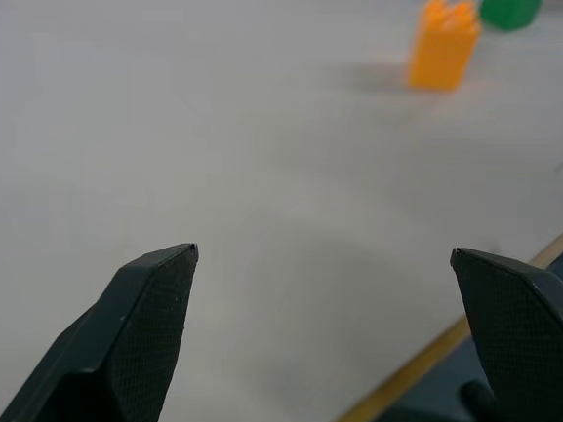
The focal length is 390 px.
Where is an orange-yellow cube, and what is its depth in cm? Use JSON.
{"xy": [449, 29], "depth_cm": 22.3}
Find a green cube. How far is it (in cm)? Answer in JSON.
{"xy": [509, 15], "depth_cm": 27.6}
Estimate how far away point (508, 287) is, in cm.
7.7
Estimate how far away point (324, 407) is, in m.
0.122
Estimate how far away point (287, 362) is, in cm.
12.6
